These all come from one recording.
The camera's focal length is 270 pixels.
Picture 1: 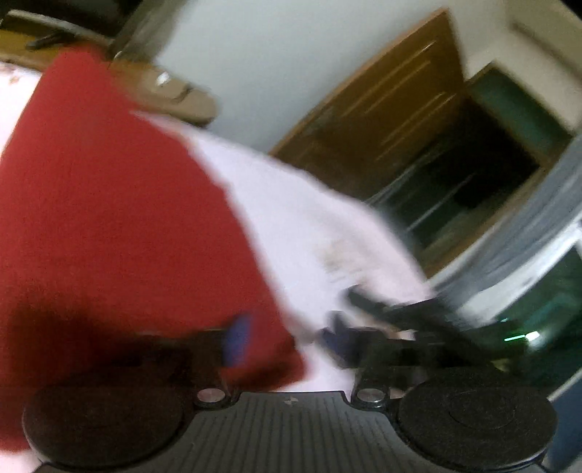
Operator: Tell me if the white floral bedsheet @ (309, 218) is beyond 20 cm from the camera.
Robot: yes
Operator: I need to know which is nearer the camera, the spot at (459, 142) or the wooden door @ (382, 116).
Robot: the wooden door @ (382, 116)
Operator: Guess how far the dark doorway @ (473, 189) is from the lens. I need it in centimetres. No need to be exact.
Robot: 271 cm
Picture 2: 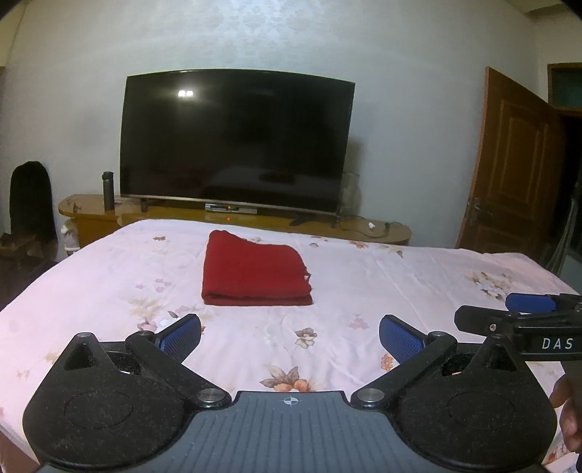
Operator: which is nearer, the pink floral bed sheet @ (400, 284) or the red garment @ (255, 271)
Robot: the red garment
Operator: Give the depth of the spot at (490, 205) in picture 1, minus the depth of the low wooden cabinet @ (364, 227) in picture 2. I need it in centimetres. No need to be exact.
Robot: 108 cm
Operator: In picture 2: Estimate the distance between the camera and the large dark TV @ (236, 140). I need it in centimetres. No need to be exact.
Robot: 124 cm
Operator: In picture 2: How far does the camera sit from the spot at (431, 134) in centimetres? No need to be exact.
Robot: 144 cm
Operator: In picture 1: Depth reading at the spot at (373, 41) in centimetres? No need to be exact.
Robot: 102 cm
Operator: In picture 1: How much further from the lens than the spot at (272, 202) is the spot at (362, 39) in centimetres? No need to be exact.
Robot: 58 cm
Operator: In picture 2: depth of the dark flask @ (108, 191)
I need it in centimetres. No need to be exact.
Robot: 124 cm
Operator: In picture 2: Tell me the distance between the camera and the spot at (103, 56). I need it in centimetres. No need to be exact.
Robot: 119 cm
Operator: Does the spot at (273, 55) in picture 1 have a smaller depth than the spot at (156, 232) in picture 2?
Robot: no
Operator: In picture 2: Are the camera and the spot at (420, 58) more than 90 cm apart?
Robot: yes
